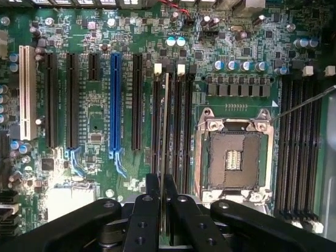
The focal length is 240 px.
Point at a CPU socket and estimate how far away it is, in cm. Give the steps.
Pixel: (234, 157)
Opposite edges: (194, 156), (272, 158)
Span in the image = sqrt((272 - 194)^2 + (158 - 156)^2) = 78 px
Physical span ≈ 7.6 cm
Depth = focal length * physical span / span in the image = 240 * 7.6 / 78 = 23.4 cm
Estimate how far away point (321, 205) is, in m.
0.234
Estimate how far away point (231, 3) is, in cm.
20.7
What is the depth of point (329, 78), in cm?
21.9
